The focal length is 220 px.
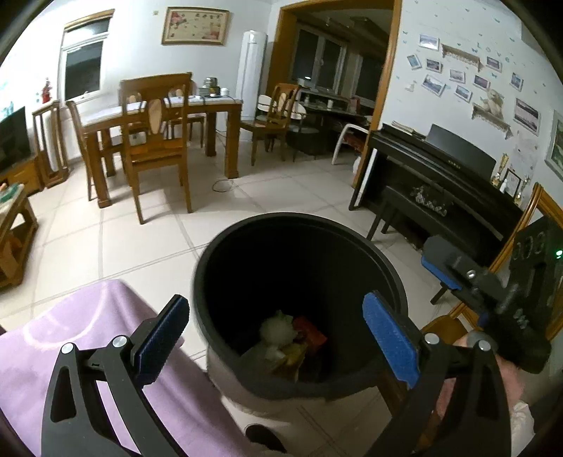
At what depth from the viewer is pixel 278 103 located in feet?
8.146

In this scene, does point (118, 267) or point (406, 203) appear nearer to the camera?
point (118, 267)

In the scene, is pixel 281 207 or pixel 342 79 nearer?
pixel 281 207

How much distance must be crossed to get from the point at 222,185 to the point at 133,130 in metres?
1.328

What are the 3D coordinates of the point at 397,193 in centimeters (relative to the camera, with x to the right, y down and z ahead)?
(81.3, -27.6, 129.1)

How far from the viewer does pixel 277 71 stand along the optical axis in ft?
9.614

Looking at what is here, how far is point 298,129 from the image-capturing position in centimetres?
255.0

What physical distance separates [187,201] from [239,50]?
2888mm

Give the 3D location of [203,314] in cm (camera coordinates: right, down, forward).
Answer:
(-7.2, 7.9, 19.7)

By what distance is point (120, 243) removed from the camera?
117.6 centimetres

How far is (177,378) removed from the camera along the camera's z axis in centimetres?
14.7

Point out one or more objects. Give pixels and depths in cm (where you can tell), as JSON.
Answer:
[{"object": "red scrap", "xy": [309, 330]}, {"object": "white fluffy ball", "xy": [278, 327]}, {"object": "purple cloth", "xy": [70, 337]}, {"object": "black piano", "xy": [443, 182], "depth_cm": 109.1}, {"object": "yellow wrapper", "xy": [292, 355]}, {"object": "black round trash bin", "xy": [211, 281], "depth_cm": 26.1}]

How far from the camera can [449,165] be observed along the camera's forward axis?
1091mm

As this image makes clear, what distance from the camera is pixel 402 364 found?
0.203 ft

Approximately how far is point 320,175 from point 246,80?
6.311 feet

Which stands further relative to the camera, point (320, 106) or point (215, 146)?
point (320, 106)

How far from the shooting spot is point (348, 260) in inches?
14.14

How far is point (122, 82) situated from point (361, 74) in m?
4.791
